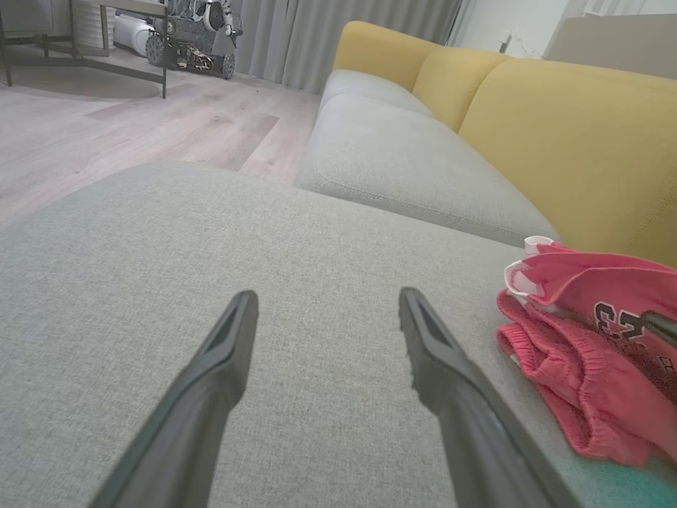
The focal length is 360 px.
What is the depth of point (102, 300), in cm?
24.7
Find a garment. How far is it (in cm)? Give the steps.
Position in the image: (598, 356)
Endpoints: (604, 459), (668, 266)
Span in the image = sqrt((668 - 604)^2 + (459 - 266)^2) = 203 px
True span: about 12.6 cm
Distance from the camera = focal length * true span / span in the image = 360 * 12.6 / 203 = 22.3 cm
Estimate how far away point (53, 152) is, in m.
1.187
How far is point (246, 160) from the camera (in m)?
1.560
